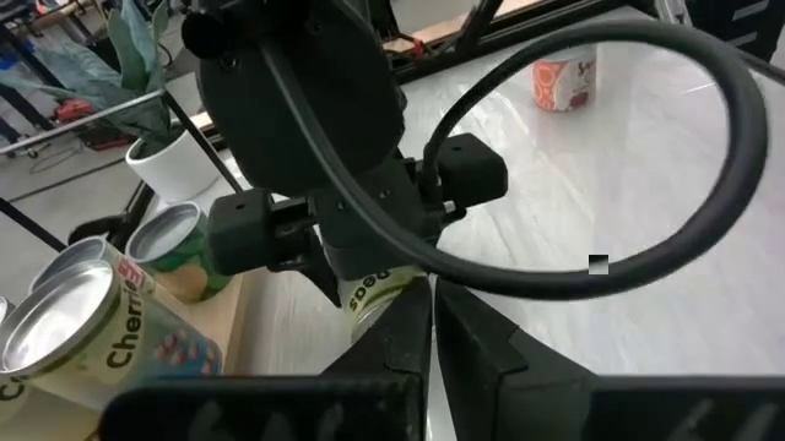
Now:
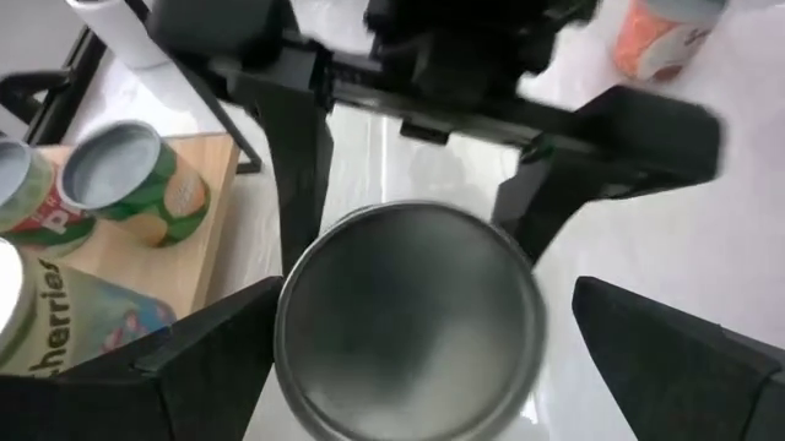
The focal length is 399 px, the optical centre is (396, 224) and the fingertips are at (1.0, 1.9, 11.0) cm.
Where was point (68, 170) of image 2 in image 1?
[133, 244]
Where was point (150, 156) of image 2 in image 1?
[192, 222]
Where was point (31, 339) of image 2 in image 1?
[114, 322]
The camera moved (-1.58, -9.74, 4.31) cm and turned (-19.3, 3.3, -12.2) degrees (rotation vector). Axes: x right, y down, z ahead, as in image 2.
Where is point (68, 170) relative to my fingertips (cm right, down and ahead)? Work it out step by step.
Same point in image 1: (133, 244)
Lens distortion: small
Corrected for the turn = (133, 244) rotated by (19.3, -3.3, 12.2) degrees = (96, 38)
Disparity in y = 38 - 170 = -132 px
Pixels from centre = 38 - 224 = -186 px
Depth = (focal length * move down - pixels from centre * move ahead) / disparity = (399 * (-9.74) - (-186) * 4.31) / (-132) = (-3886.26 - (-801.66)) / (-132) = -3084.6 / (-132) = 23.4 cm
Right of the camera: about -19.5 cm
Down from the camera: about -3.2 cm
Offset = (right, down, depth) - fingertips = (-19.5, -3.2, 23.4) - (1.0, 1.9, 11.0) = (-20.5, -5.1, 12.4) cm
Would the fingertips close on that exact spot? no
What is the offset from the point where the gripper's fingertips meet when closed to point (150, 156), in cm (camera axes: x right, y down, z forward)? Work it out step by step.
Same point in image 1: (192, 222)
Lens distortion: small
Corrected for the turn = (192, 222) rotated by (19.3, -3.3, 12.2) degrees = (165, 28)
Disparity in y = 28 - 156 = -128 px
Pixels from centre = 28 - 224 = -196 px
Depth = (focal length * move down - pixels from centre * move ahead) / disparity = (399 * (-9.74) - (-196) * 4.31) / (-128) = (-3886.26 - (-844.76)) / (-128) = -3041.5 / (-128) = 23.8 cm
Right of the camera = (x - centre x) * depth / focal length = (150 - 396) * 23.8 / 399 = -14.7 cm
Down from the camera = (y - centre y) * depth / focal length = (156 - 224) * 23.8 / 399 = -4.1 cm
Offset = (right, down, depth) - fingertips = (-14.7, -4.1, 23.8) - (1.0, 1.9, 11.0) = (-15.7, -6.0, 12.8) cm
Would the fingertips close on that exact spot? no
